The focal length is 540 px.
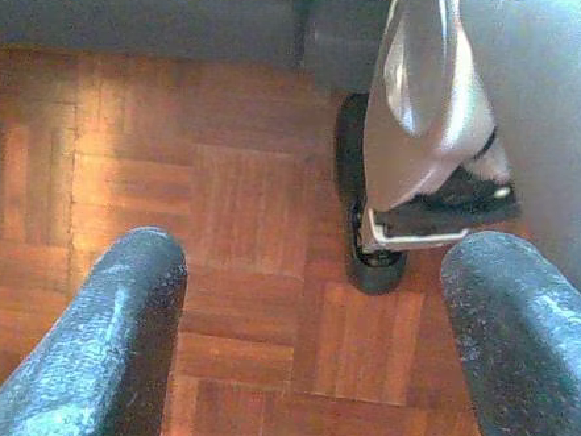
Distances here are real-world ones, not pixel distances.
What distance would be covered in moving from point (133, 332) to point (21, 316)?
67.7 cm

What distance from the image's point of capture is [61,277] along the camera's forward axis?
64.8 cm

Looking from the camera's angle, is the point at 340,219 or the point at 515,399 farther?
the point at 340,219

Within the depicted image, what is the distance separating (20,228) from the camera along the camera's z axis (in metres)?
0.643

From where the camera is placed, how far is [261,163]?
2.038ft

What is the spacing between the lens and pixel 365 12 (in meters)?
0.280

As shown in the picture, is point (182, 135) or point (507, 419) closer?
point (507, 419)

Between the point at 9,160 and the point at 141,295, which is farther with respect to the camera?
the point at 9,160

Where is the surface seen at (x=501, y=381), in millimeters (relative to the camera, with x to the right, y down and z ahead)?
(31, 24, 78)

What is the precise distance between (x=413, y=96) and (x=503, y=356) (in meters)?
0.151

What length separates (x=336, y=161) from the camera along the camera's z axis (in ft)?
1.970

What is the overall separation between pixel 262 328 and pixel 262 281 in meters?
0.059

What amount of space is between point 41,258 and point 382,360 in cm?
43.5

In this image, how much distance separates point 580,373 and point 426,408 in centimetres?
63.2

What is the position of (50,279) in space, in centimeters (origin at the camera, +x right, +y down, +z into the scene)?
(-29.7, 7.7, 64.8)

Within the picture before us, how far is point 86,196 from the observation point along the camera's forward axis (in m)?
0.636

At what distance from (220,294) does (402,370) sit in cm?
23.7

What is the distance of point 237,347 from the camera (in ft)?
2.121

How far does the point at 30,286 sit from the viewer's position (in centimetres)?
65.0

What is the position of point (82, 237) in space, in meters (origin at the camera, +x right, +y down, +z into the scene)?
(-0.254, 0.024, 0.642)

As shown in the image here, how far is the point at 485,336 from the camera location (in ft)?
0.275
